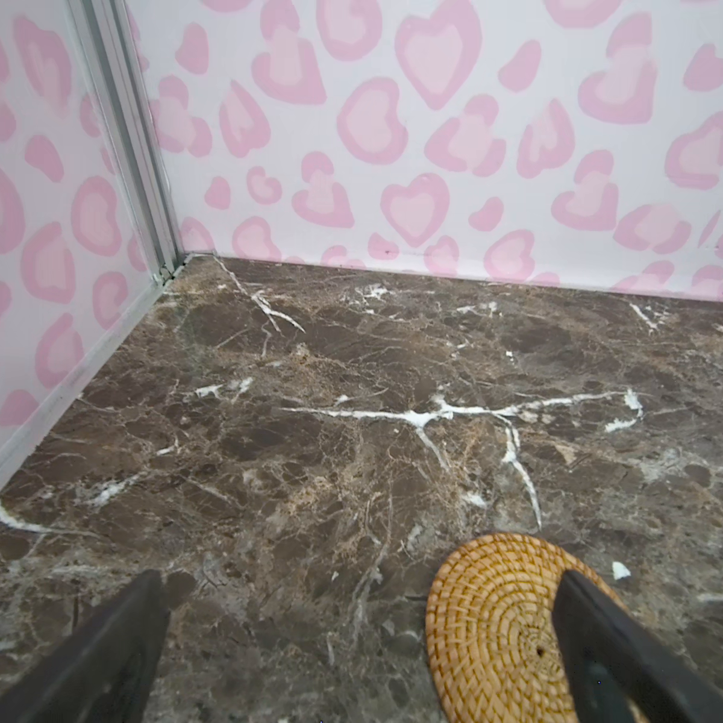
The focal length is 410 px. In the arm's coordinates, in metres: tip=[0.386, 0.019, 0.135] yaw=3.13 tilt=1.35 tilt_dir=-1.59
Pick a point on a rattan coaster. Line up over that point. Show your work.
Rattan coaster: at (494, 654)
Going straight down, the gripper lands: below the image
Offset right in the image ≈ 0.071 m
Offset up in the image ≈ 0.024 m
Image right, in the arm's axes = (cos(yaw), sin(yaw)) = (cos(3.13), sin(3.13)) = (-1.000, 0.012)
Image up, in the arm's axes = (-sin(yaw), cos(yaw)) = (-0.012, -1.000)
Move = offset right × image right + offset up × image up = 0.071 × (-1.000, 0.012) + 0.024 × (-0.012, -1.000) = (-0.071, -0.023) m
Target = tip + move = (0.386, 0.019) + (-0.071, -0.023) = (0.315, -0.004) m
Length of the move = √((-0.071)² + (-0.023)²) = 0.075 m
Lined up before moving (within 0.02 m)? 0.075 ≥ 0.02, so no
